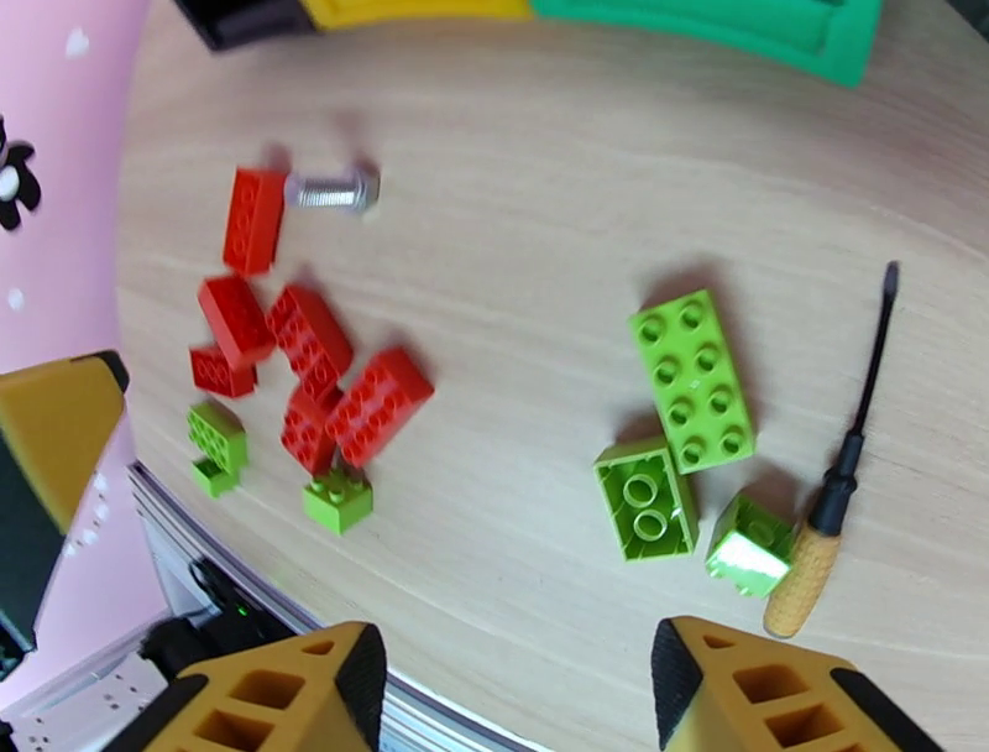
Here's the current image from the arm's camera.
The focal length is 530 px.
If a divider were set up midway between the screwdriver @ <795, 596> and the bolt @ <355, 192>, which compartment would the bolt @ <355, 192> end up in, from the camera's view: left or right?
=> left
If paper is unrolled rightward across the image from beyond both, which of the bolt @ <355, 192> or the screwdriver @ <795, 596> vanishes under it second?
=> the screwdriver
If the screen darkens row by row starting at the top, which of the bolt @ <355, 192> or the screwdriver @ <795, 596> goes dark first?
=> the bolt
